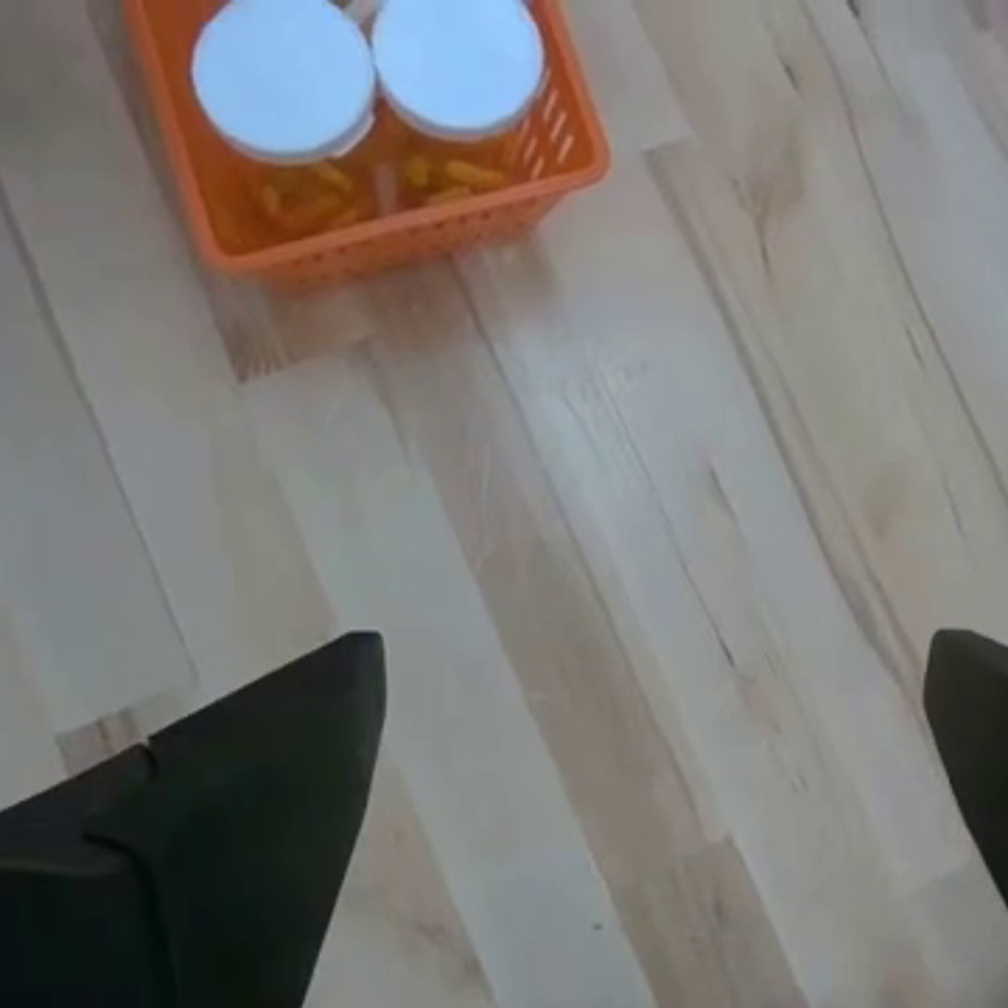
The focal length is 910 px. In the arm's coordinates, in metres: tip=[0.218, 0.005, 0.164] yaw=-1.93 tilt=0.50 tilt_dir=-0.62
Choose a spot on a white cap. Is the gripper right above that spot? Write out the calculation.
White cap: pixel (284, 68)
Where the gripper would land: (526, 635)
Error right in the picture ≈ -0.069 m
Error up in the picture ≈ 0.145 m
Picture right, in the arm's axes = (cos(yaw), sin(yaw)) = (cos(-1.93), sin(-1.93)) = (-0.352, -0.936)
Picture up, in the arm's axes = (-sin(yaw), cos(yaw)) = (0.936, -0.352)
Move = error right × picture right + error up × picture up = -0.069 × (-0.352, -0.936) + 0.145 × (0.936, -0.352) = (0.160, 0.014) m
New position = tip + move = (0.218, 0.005) + (0.160, 0.014) = (0.378, 0.019) m
Distance to move = √(0.160² + 0.014²) = 0.161 m
Lined up (within 0.02 m)? 0.161 ≥ 0.02, so no
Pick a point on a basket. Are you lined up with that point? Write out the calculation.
Basket: pixel (553, 152)
Where the gripper would land: (526, 635)
Error right in the picture ≈ 0.004 m
Error up in the picture ≈ 0.146 m
Picture right, in the arm's axes = (cos(yaw), sin(yaw)) = (cos(-1.93), sin(-1.93)) = (-0.352, -0.936)
Picture up, in the arm's axes = (-sin(yaw), cos(yaw)) = (0.936, -0.352)
Move = error right × picture right + error up × picture up = 0.004 × (-0.352, -0.936) + 0.146 × (0.936, -0.352) = (0.135, -0.055) m
New position = tip + move = (0.218, 0.005) + (0.135, -0.055) = (0.353, -0.050) m
Distance to move = √(0.135² + (-0.055)²) = 0.146 m
Lined up (within 0.02 m)? 0.146 ≥ 0.02, so no
